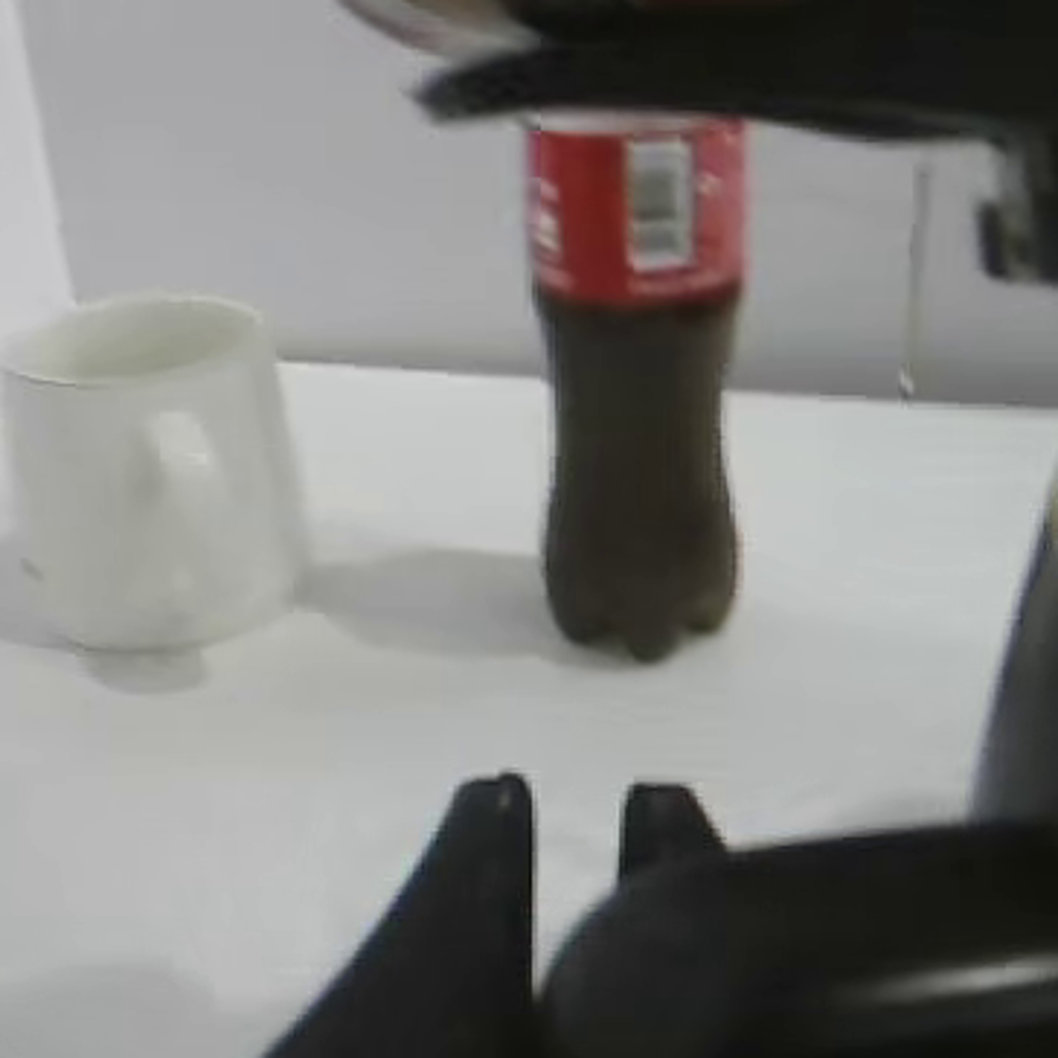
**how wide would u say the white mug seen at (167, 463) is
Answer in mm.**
84 mm

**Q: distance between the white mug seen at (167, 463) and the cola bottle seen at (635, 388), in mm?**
135 mm

